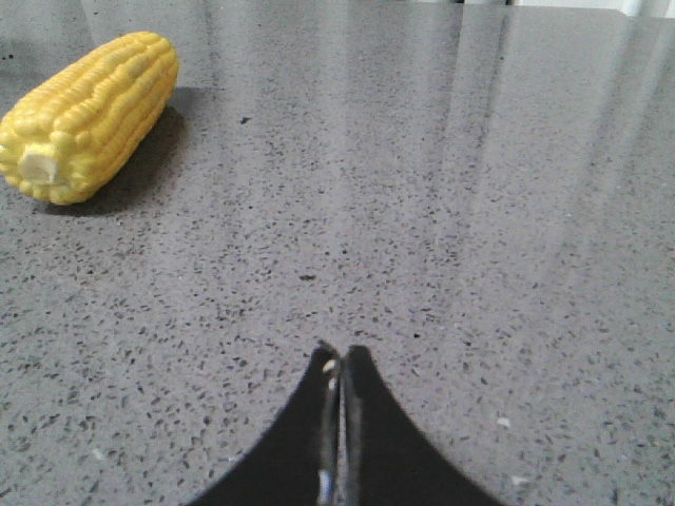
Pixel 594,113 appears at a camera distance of fourteen inches.
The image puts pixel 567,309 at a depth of eight inches.
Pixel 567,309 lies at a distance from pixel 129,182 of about eight inches.
